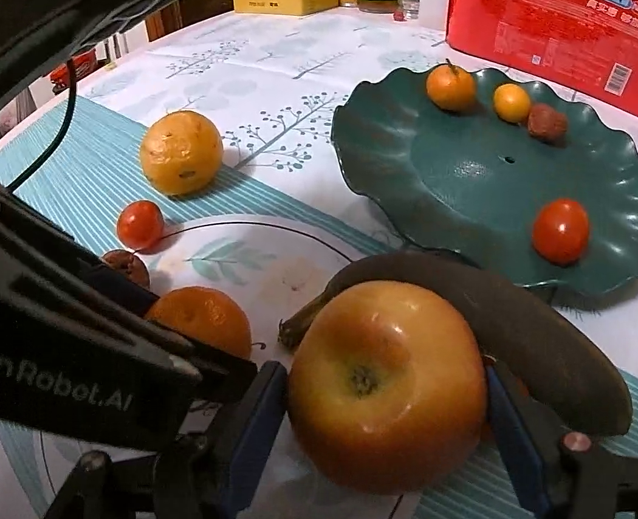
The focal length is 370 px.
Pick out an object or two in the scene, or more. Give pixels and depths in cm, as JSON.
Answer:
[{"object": "big yellow-red apple", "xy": [389, 398], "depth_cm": 8.8}, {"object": "red box", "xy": [558, 15], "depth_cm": 26.6}]

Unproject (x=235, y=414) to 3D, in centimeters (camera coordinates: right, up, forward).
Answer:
(-2.3, -4.0, 8.9)

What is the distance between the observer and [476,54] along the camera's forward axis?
367 millimetres

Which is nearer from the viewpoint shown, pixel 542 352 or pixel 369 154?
pixel 542 352

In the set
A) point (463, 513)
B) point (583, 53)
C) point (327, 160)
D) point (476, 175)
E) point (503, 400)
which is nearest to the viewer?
point (503, 400)

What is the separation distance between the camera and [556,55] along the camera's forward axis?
30.6cm

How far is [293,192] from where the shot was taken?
0.729 ft

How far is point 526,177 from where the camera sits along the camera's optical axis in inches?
8.28

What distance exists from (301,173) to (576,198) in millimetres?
180

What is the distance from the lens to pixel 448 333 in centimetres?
9.4

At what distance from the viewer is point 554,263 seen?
0.160 metres

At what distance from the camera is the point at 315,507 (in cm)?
11.5

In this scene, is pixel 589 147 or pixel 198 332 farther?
pixel 589 147

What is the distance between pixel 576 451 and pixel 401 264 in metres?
0.100

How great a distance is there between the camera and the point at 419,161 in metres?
0.227

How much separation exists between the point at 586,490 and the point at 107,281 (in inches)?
6.19

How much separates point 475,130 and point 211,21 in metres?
0.556

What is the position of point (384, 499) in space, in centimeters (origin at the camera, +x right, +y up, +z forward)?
(2.1, -8.8, 11.4)
